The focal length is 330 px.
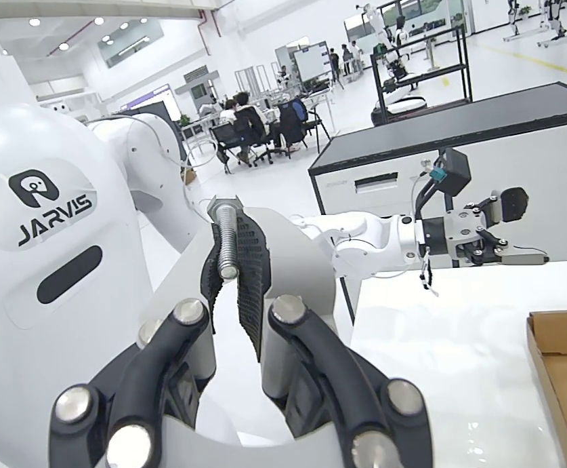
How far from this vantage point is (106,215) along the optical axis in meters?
0.299

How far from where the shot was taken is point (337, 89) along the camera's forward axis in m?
5.706

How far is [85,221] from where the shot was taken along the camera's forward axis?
10.93 inches

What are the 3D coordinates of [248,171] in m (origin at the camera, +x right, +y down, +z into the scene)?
(-0.592, -0.963, 5.044)

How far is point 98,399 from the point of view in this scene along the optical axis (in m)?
0.068

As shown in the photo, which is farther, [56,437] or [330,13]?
[330,13]

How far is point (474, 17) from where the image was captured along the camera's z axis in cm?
580.0

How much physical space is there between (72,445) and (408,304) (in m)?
0.712

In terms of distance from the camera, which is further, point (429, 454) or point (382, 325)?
point (382, 325)

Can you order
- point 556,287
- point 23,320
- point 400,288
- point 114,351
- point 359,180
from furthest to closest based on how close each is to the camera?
point 359,180 > point 400,288 > point 556,287 > point 114,351 > point 23,320

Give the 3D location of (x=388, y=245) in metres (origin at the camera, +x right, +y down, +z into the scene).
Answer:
(0.155, 0.018, 0.504)

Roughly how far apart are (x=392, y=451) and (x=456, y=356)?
1.929 ft

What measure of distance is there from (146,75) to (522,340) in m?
7.359

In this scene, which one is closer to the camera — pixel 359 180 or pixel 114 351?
pixel 114 351

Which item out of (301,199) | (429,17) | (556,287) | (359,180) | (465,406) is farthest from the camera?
(429,17)

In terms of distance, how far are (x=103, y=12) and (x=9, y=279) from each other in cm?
682.4

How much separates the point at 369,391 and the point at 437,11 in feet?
25.141

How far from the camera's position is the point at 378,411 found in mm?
67

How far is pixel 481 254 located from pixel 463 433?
24.5 cm

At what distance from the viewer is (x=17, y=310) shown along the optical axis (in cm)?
23.4

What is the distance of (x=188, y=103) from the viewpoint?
21.514 feet

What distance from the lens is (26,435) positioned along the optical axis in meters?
0.263

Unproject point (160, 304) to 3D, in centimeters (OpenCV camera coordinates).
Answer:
(-3.7, 2.0, 9.2)
